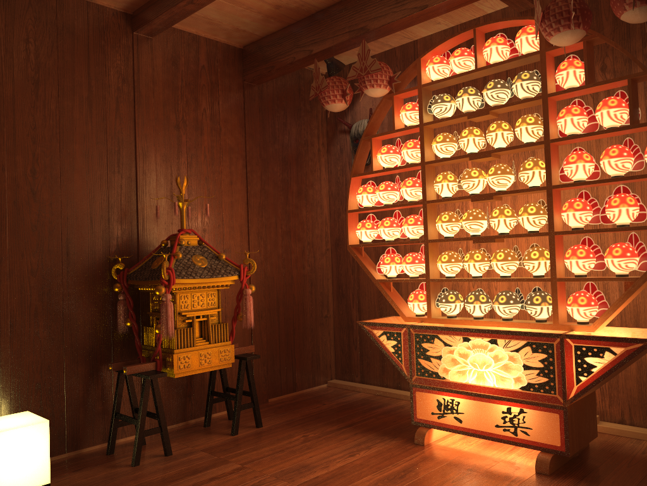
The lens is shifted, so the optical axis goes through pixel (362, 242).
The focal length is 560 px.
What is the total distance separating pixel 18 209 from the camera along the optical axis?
2873 millimetres

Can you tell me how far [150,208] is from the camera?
11.2ft

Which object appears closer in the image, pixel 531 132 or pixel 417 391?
pixel 531 132

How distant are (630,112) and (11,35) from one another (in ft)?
10.0

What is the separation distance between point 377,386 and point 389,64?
2.39 metres

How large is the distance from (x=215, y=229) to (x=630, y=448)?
9.00 ft

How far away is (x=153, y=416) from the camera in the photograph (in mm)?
2959

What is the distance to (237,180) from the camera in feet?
12.8

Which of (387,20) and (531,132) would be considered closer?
(531,132)

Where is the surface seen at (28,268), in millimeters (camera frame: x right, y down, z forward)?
(-1733, 133, 2893)

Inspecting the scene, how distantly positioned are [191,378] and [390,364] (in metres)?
1.42

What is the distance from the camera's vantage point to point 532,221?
8.95 ft

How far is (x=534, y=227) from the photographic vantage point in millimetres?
2748

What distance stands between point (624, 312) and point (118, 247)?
2875 millimetres

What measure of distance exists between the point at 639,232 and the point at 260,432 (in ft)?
7.88

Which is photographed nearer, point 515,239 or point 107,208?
point 107,208

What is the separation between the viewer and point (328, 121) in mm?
4558

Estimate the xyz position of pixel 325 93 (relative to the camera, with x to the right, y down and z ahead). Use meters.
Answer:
(-0.22, -0.87, 3.28)

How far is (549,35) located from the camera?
7.91 feet

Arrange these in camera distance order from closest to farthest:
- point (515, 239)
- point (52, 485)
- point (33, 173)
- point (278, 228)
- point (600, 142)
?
point (52, 485)
point (33, 173)
point (600, 142)
point (515, 239)
point (278, 228)

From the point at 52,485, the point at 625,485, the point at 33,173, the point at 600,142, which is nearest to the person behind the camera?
the point at 625,485

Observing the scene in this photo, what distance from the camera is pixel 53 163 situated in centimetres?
301

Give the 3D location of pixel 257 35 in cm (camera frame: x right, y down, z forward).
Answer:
(-71, -141, 379)
